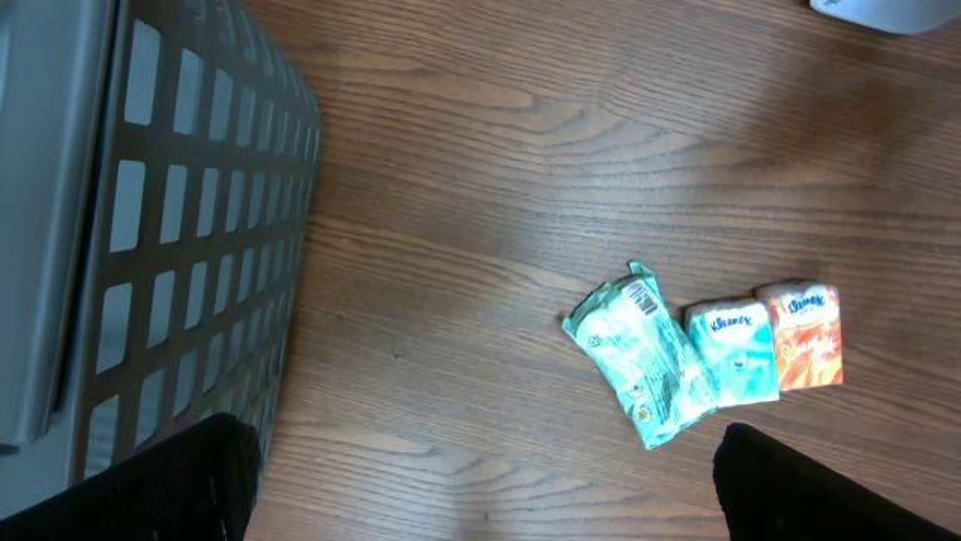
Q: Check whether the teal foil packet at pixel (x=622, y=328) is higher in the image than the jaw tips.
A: Yes.
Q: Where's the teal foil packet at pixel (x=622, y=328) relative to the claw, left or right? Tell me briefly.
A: I'd say right.
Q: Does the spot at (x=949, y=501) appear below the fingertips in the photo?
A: Yes.
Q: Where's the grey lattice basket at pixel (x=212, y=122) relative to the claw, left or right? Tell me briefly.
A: I'd say left.
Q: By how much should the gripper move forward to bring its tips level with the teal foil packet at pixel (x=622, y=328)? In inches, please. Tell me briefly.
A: 9.2 in along the approach axis.
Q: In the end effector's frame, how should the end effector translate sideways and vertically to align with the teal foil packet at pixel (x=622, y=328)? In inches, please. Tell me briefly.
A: Shift 4.0 in right and 4.8 in down.
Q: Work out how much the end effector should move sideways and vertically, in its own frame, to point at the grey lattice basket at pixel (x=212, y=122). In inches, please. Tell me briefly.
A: It's 3.8 in left and 1.7 in up.
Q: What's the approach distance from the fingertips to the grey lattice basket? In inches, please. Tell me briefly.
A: Around 4.3 in forward.
